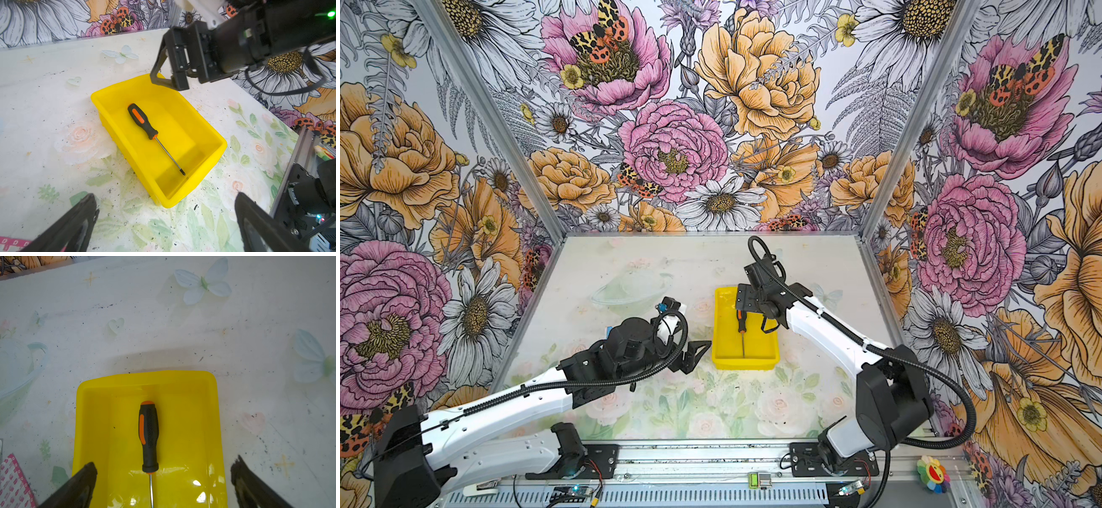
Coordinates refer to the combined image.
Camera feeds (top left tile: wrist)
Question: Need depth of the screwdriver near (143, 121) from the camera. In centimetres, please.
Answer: 32.3 cm

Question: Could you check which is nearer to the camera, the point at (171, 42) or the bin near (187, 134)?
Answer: the point at (171, 42)

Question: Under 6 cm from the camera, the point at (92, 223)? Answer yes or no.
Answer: no

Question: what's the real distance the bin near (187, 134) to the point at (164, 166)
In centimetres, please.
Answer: 10.1 cm

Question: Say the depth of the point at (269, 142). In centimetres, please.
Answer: 44.4 cm

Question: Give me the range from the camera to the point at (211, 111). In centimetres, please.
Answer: 44.9 cm

